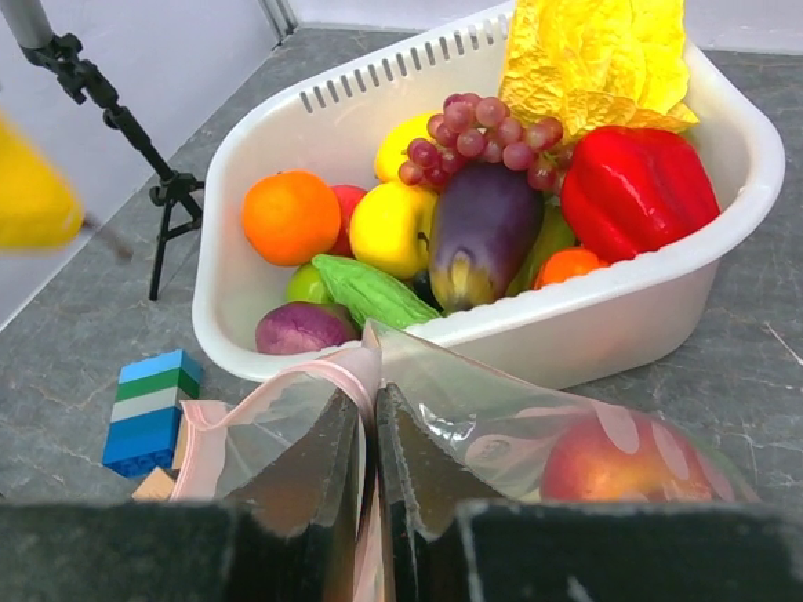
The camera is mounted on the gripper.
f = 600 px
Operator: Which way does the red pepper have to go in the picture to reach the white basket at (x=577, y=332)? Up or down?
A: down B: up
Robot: A
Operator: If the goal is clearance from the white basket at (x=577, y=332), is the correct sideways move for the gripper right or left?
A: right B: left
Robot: B
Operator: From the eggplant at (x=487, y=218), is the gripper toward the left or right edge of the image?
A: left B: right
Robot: A
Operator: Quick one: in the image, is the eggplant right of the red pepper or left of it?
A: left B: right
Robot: A
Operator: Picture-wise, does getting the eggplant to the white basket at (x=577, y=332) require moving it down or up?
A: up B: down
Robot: B
